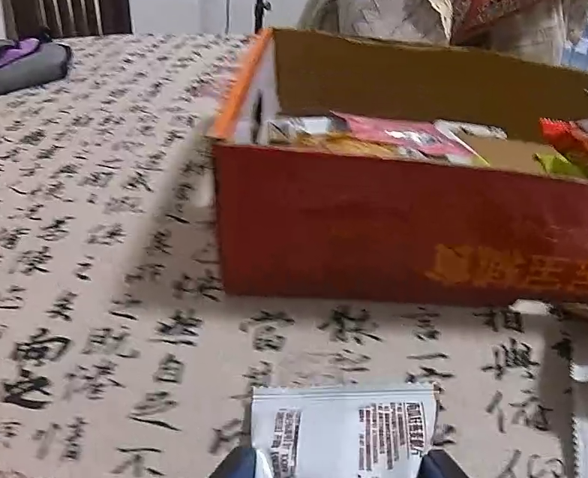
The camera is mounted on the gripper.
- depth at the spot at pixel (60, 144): 39 centimetres
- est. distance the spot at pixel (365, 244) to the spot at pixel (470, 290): 5 centimetres
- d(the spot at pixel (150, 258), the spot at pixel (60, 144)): 18 centimetres
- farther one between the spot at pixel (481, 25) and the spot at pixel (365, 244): the spot at pixel (481, 25)
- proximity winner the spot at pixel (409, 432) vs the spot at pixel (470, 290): the spot at pixel (409, 432)
